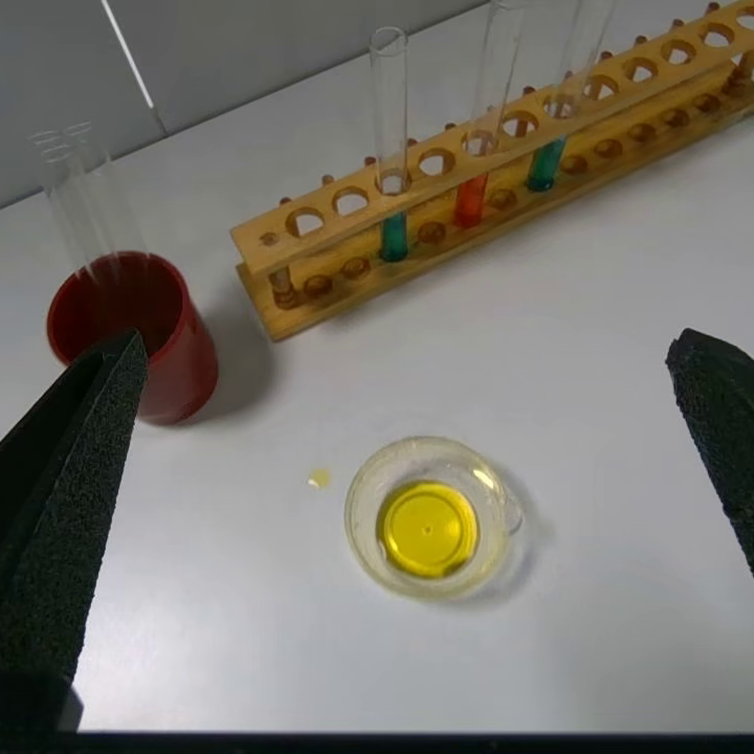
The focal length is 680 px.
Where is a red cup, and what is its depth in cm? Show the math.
Pixel: (129, 296)
Edges: (68, 277), (216, 385)
Apparent size = √((216 − 68)² + (385 − 277)²) = 183 px
Real size ≈ 11.0 cm
Distance from the camera = focal length × real size / apparent size = 680 × 11.0 / 183 = 40.9 cm
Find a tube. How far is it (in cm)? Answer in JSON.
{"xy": [575, 82], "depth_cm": 40.4}
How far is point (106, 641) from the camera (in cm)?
39.1
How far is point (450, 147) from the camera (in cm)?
41.1
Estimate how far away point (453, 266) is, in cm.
47.8
